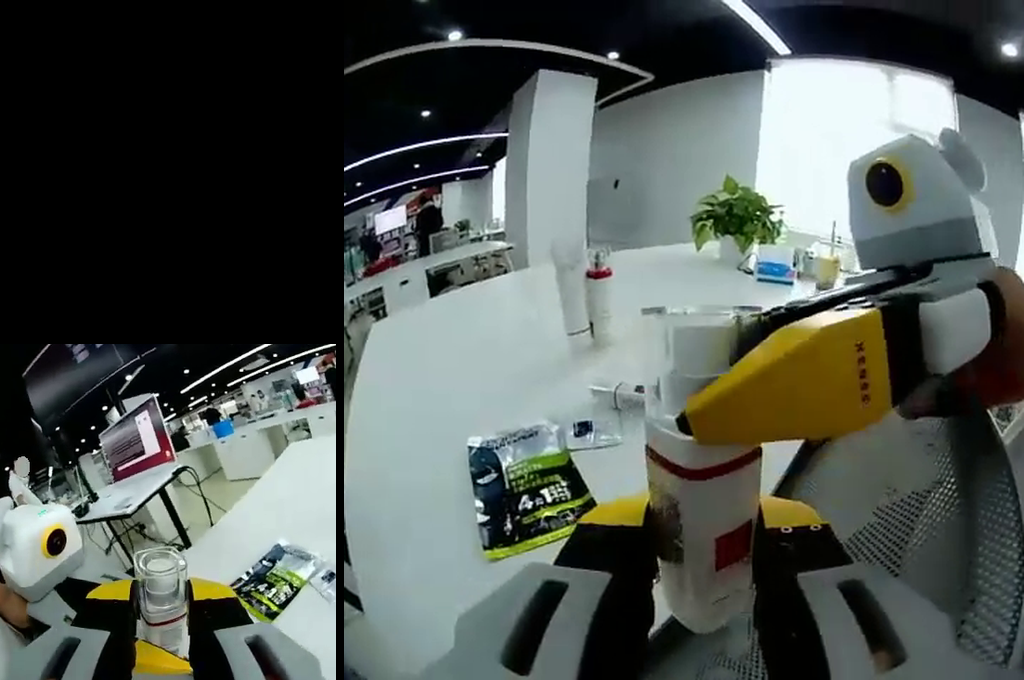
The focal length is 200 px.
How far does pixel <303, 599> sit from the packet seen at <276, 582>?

around 6.4 cm

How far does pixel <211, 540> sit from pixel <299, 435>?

around 432.9 cm

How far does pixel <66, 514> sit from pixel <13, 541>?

around 4.9 cm

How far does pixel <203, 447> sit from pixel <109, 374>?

around 351.3 cm

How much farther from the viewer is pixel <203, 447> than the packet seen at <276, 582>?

around 348.8 cm

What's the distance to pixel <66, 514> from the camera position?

around 14.1 cm

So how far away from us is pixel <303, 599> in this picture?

around 21.5 cm

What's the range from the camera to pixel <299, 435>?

around 335.2 cm

